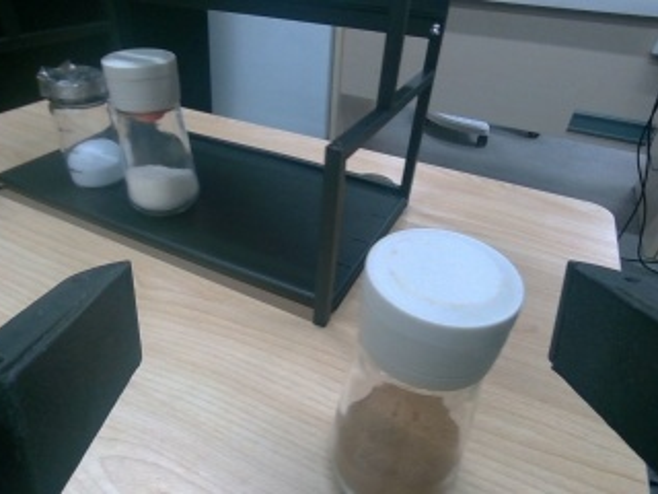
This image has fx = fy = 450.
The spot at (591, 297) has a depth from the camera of 9 centimeters.
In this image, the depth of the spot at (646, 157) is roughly 141 centimeters.
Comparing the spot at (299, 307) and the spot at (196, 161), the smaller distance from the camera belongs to the spot at (299, 307).
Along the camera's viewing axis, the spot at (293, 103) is 186 centimeters out.
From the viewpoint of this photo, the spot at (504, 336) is 17 centimeters away.
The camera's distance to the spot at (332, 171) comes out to 27 centimeters.
